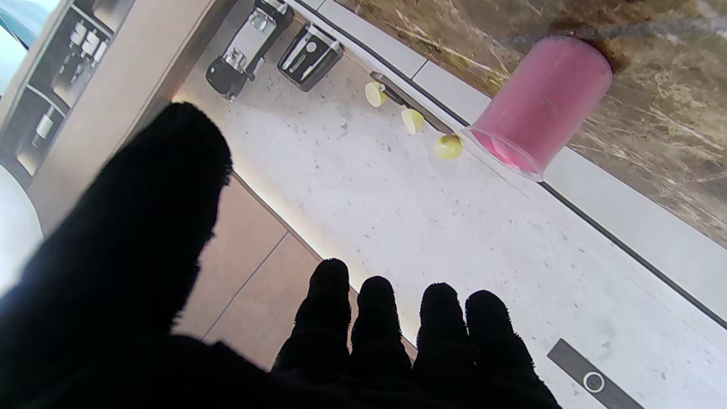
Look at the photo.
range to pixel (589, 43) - 0.192 m
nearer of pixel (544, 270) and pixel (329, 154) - Pixel (544, 270)
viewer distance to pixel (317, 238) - 0.562 m
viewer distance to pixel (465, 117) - 0.513 m
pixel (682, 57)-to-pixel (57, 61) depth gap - 0.618 m
